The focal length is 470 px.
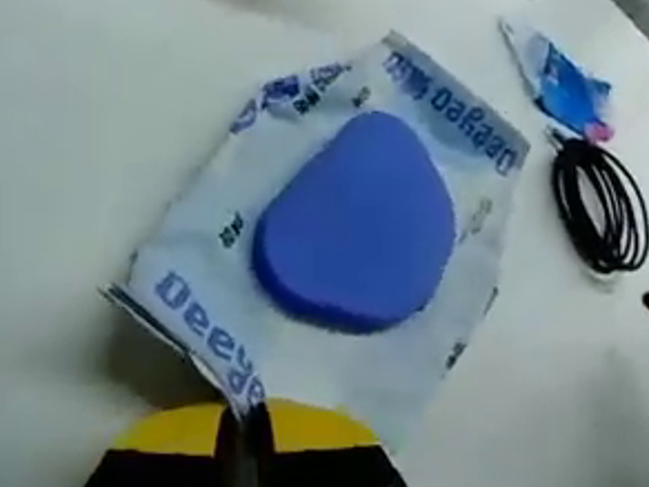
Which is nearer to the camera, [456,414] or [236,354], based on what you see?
[236,354]

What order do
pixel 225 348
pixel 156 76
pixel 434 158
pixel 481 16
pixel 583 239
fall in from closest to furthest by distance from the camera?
pixel 225 348
pixel 156 76
pixel 434 158
pixel 583 239
pixel 481 16

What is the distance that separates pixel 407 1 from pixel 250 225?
25.0cm

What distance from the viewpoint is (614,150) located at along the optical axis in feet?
1.415

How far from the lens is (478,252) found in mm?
221

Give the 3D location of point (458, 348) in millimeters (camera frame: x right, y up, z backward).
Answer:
(58, -45, -193)

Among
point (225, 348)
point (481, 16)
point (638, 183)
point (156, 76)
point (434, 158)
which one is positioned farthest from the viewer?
point (638, 183)

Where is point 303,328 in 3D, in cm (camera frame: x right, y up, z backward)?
(-0.7, -2.9, -15.9)

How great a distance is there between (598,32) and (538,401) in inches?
30.62

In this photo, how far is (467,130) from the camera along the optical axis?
241 millimetres

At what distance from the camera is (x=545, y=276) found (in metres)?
0.259

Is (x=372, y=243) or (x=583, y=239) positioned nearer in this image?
(x=372, y=243)

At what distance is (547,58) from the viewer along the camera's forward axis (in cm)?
35.8

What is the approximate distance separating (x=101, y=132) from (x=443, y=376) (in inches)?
6.50

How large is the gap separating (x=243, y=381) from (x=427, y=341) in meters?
0.086

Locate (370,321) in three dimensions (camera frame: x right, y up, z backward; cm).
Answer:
(1.7, -2.8, -16.8)

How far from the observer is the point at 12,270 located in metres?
0.121

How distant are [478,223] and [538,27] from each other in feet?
1.259

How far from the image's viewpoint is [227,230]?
0.158m

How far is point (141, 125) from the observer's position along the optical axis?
16.4 cm

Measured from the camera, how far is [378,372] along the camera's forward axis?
16.8 cm

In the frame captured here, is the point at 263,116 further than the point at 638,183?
No

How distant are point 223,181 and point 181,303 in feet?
0.178
